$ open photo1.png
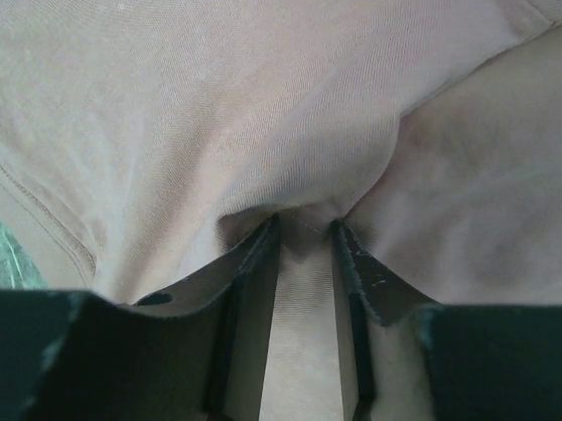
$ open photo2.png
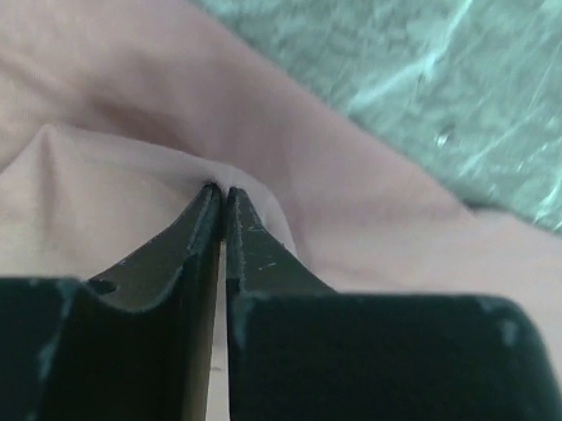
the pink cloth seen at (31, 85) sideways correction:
left by 0.075 m
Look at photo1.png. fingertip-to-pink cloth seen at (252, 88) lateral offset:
left by 0.018 m
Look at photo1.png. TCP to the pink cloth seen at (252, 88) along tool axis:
0.028 m
